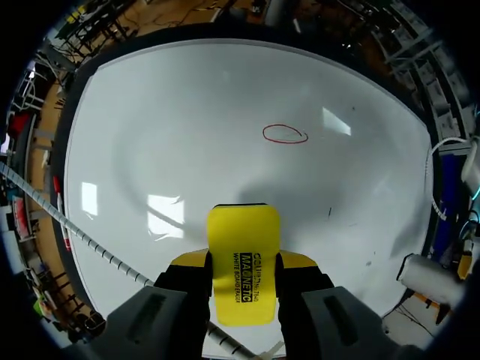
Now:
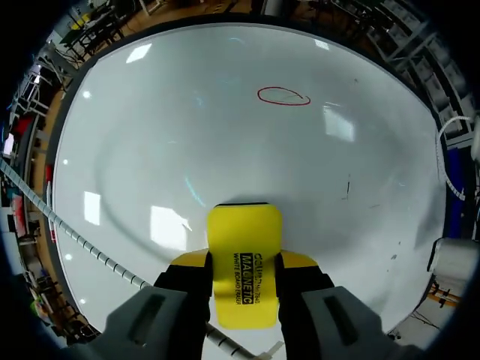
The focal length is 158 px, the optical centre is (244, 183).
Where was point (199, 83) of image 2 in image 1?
[208, 117]
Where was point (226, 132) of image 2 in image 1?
[235, 169]
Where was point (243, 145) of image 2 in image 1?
[248, 180]
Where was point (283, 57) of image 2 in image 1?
[287, 87]
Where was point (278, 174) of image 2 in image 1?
[274, 204]
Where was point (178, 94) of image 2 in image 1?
[189, 126]
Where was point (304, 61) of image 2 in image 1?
[307, 92]
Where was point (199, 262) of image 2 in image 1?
on the gripper
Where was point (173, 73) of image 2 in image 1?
[182, 101]
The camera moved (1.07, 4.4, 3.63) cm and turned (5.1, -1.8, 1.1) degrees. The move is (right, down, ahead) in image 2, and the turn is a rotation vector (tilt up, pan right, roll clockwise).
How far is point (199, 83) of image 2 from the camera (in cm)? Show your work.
In image 1: (208, 117)
Lens distortion: too large to triangulate
Depth by eye ≈ 13.5 cm
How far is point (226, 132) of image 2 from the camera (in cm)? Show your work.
In image 1: (235, 169)
Lens distortion: small
With the camera's turn undone = (235, 169) rotated by (-5.1, 1.8, -1.1) degrees = (240, 183)
Shift in y = 183 - 132 = 51 px
Pixels from centre = 183 - 183 = 0 px
Depth = (focal length · move down - pixels from centre · move ahead) / shift = (158 · 4.4 - 0 · 3.63) / 51 = (695.2 - 0) / 51 = 695.2 / 51 = 13.6 cm
